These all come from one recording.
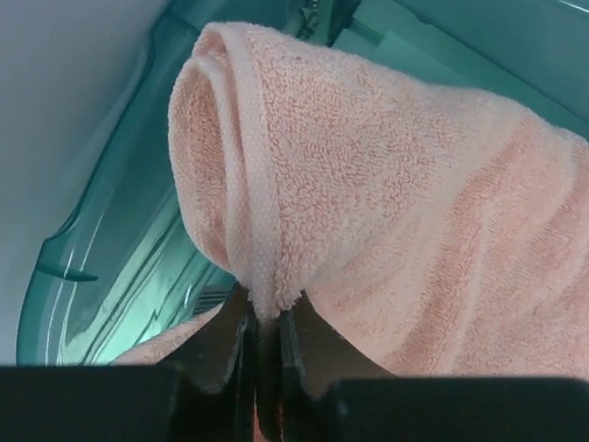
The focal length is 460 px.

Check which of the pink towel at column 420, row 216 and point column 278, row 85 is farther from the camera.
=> That's the pink towel at column 420, row 216.
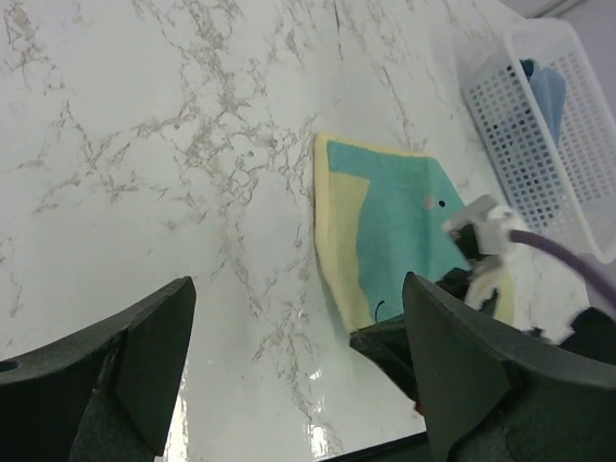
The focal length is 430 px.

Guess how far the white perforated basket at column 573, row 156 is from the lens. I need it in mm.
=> Approximately 761 mm.
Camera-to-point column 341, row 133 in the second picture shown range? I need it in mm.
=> It's roughly 489 mm from the lens.
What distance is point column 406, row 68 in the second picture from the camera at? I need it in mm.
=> Estimated at 592 mm.
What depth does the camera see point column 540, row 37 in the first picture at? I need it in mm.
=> Roughly 203 mm from the viewpoint.
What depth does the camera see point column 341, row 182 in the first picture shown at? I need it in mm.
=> Roughly 134 mm from the viewpoint.
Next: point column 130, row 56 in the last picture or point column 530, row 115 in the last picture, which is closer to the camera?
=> Point column 130, row 56 in the last picture is nearer the lens.
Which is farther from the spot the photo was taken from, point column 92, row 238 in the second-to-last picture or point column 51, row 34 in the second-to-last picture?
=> Point column 92, row 238 in the second-to-last picture lies farther out.
